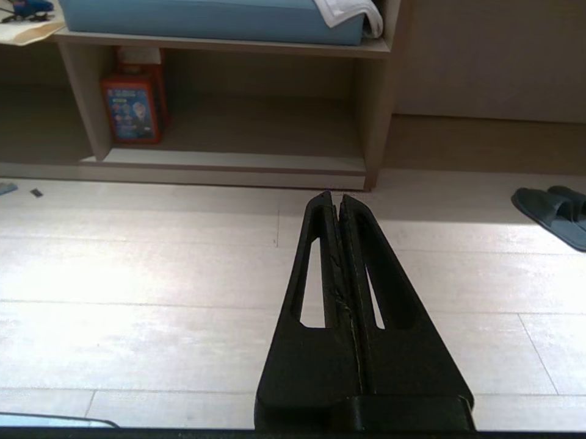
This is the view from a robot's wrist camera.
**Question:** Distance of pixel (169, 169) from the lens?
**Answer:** Depth: 1.18m.

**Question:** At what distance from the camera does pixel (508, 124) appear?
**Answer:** The camera is 1.60m from pixel (508, 124).

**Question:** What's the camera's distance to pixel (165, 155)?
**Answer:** Around 1.20m.

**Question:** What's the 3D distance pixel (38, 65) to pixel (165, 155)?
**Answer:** Approximately 0.69m.

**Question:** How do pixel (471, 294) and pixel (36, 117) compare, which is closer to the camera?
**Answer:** The closer one is pixel (471, 294).

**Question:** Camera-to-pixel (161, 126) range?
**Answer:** 1.26m from the camera.

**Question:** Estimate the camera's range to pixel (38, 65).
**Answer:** It's 1.45m away.

